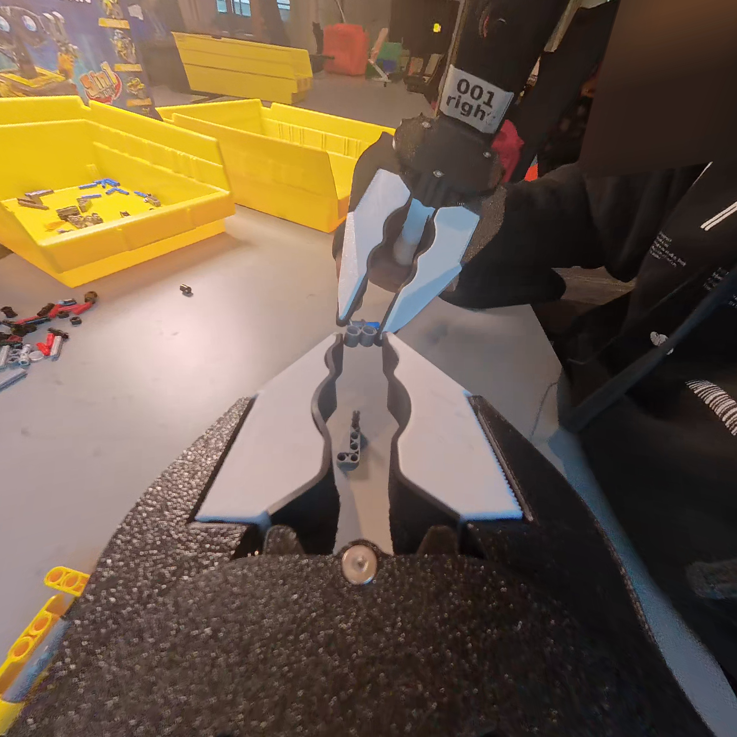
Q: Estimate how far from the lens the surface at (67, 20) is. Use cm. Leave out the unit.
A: 41.9
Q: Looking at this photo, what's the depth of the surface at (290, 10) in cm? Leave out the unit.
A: 319.4
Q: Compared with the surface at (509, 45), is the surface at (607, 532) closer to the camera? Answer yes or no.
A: no
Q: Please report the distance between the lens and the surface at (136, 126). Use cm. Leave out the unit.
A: 40.1
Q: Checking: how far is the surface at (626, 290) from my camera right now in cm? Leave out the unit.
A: 42.1
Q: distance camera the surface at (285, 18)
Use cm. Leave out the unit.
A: 309.6
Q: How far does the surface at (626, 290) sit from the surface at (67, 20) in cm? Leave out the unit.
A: 84.2
